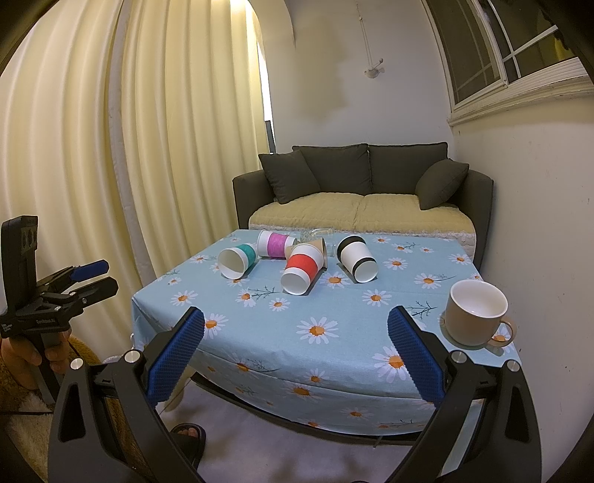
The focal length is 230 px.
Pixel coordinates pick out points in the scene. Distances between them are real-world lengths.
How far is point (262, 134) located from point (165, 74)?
3.496 ft

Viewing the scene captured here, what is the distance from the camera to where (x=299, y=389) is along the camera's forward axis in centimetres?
30.5

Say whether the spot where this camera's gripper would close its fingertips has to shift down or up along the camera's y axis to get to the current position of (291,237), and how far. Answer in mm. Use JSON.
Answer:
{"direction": "up", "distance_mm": 59}

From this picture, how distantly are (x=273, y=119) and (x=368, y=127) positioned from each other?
30.40 inches

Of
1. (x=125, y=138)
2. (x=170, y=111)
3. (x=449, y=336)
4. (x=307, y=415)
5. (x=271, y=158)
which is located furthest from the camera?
(x=271, y=158)

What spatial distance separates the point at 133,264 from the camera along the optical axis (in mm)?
832

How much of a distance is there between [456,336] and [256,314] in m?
0.334

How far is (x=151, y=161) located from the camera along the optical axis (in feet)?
2.904

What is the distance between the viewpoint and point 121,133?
656 millimetres

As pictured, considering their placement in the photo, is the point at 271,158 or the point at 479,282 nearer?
the point at 479,282

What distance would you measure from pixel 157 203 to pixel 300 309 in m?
0.948

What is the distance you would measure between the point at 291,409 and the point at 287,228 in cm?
87.6

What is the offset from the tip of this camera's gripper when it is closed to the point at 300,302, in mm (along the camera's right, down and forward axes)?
(11, 67, 284)

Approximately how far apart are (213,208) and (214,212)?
0.087 ft

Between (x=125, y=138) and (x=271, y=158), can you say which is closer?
(x=125, y=138)

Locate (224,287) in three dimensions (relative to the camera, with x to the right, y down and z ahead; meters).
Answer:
(-0.155, 0.091, 0.485)

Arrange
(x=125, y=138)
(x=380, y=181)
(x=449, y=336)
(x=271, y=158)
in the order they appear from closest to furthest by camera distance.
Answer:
(x=449, y=336) → (x=125, y=138) → (x=271, y=158) → (x=380, y=181)

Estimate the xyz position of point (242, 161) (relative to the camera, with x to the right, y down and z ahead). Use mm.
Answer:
(-370, -610, 1532)

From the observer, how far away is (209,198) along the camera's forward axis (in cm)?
128.9

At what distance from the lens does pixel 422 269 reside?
461mm

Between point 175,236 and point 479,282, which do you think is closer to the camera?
point 479,282

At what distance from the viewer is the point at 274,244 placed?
0.574 metres

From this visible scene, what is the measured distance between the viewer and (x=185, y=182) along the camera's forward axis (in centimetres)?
110.2

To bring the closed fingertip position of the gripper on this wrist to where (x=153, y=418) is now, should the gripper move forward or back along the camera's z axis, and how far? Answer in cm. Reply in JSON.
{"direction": "back", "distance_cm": 8.9}

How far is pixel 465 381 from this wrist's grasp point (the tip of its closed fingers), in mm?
98

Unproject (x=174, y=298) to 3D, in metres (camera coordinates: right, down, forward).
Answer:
(-0.273, 0.117, 0.457)

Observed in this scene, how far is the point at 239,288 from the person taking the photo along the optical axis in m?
0.479
